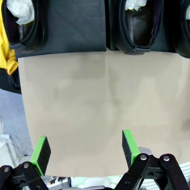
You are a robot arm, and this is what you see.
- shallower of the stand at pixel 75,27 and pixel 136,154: pixel 136,154
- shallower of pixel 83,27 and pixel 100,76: pixel 83,27
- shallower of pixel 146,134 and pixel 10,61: pixel 146,134
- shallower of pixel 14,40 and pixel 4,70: pixel 14,40
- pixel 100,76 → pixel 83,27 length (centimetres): 14
